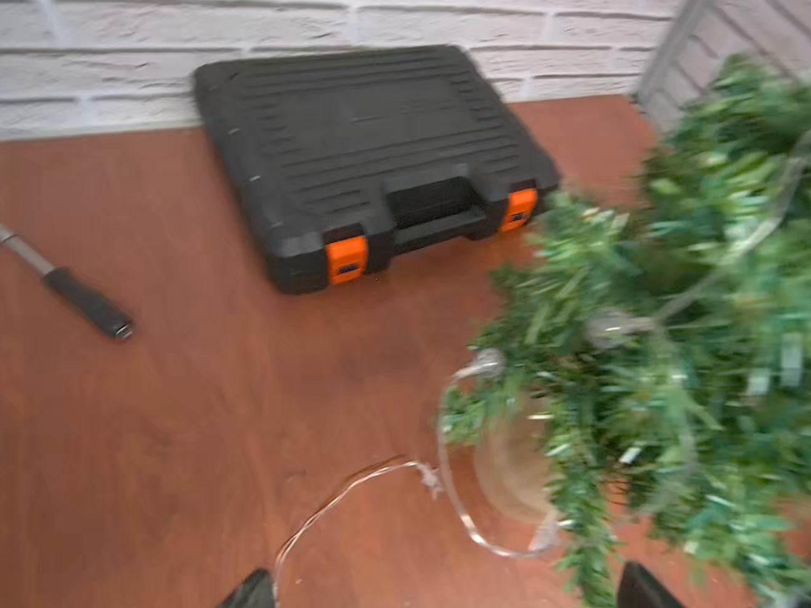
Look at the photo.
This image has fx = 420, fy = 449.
- Report fingertip-to-black case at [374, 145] range. (Unit: m)
- 0.441 meters.
